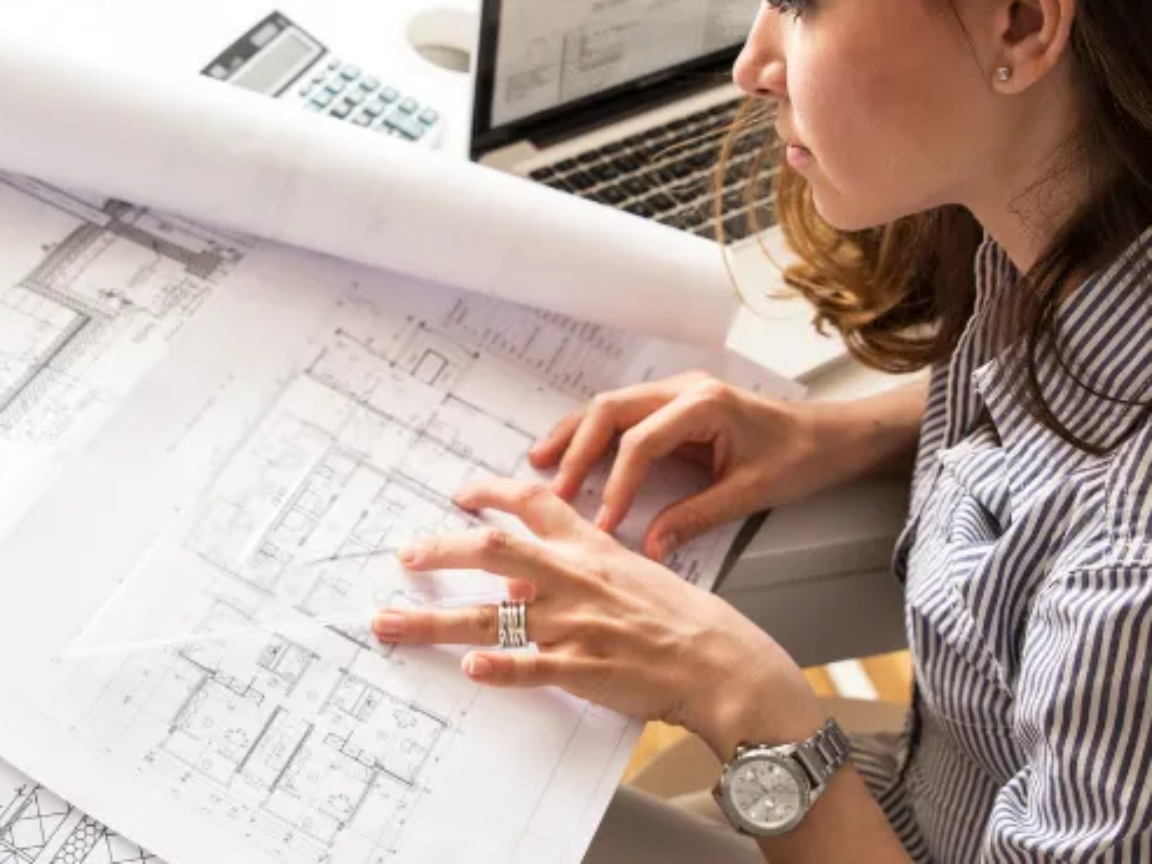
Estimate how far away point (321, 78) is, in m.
1.098
